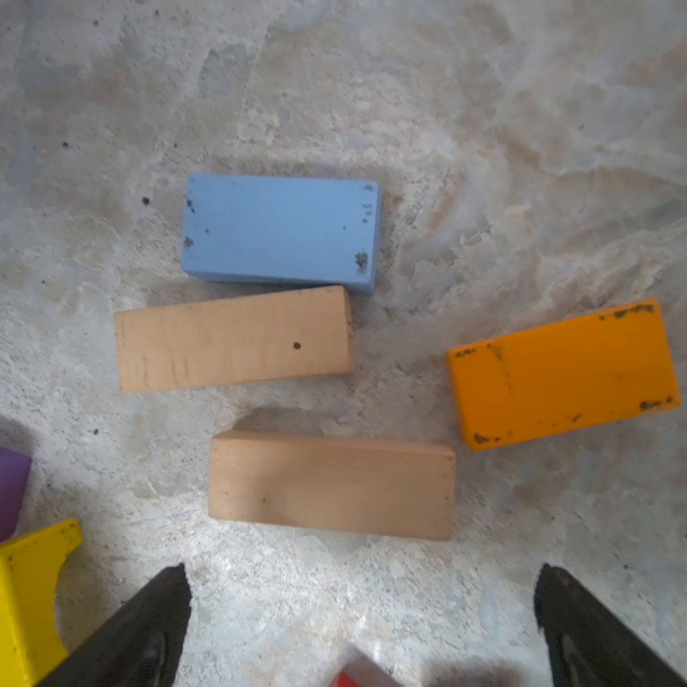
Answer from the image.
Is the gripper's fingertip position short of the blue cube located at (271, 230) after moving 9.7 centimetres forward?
No

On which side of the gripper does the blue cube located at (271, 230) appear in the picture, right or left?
Left

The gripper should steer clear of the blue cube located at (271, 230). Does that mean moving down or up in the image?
Down

